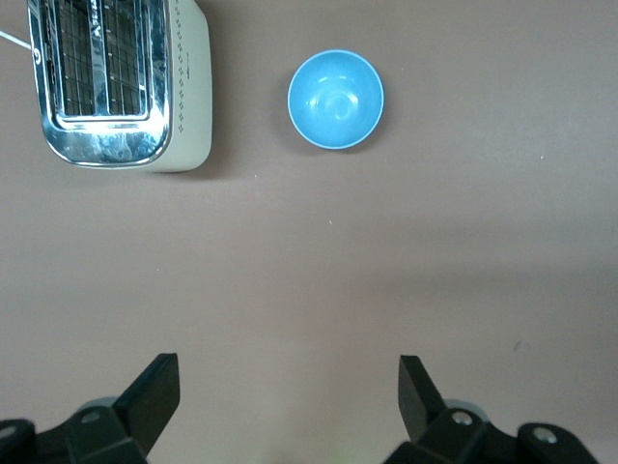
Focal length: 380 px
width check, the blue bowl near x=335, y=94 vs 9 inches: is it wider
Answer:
no
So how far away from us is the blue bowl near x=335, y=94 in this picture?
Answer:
~55.9 centimeters
